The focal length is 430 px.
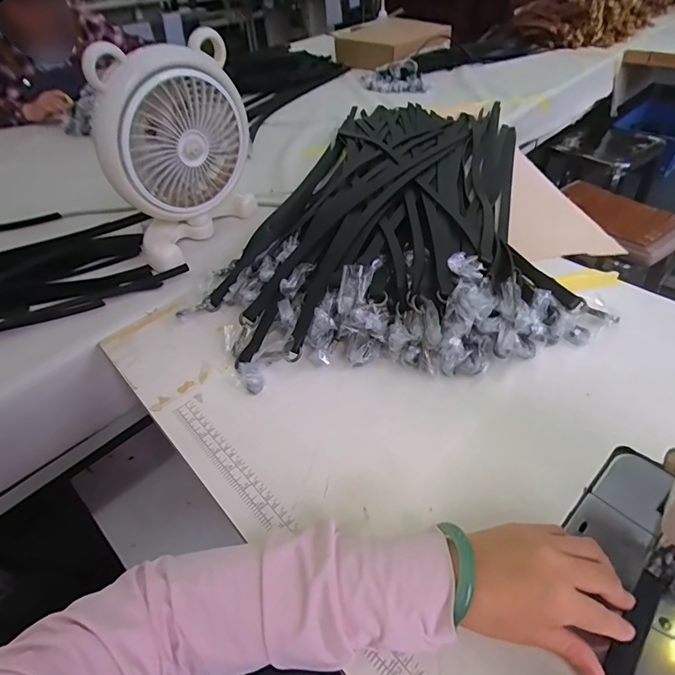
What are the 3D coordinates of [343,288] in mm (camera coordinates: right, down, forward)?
(6, -53, 459)

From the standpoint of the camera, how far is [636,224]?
1.103m

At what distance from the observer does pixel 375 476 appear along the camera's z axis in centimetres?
38.4

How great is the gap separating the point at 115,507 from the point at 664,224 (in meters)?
1.389

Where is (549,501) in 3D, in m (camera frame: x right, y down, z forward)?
(0.178, 0.138, 0.358)

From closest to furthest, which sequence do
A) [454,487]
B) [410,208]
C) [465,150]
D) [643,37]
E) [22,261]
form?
[454,487]
[410,208]
[22,261]
[465,150]
[643,37]

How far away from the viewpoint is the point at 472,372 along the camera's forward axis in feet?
1.476

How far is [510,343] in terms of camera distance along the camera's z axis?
1.476 feet

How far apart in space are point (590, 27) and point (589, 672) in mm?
1878

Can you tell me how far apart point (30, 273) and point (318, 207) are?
46.8cm

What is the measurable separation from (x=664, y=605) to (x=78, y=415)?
633mm

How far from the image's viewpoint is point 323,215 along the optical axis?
1.868 feet

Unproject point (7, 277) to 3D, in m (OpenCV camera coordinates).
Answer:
(-0.523, -0.095, 0.673)

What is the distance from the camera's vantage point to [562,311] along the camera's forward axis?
488 mm

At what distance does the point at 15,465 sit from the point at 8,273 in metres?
0.311

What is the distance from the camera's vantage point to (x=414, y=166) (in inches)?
26.65

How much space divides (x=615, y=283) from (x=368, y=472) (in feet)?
1.362

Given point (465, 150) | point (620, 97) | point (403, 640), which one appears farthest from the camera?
point (620, 97)

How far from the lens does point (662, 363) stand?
1.417ft

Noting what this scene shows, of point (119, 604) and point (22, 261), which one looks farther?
point (22, 261)

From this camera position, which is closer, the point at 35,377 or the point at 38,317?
the point at 35,377

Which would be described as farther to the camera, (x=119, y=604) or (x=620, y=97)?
(x=620, y=97)

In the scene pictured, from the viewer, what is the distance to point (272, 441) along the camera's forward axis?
0.419 meters
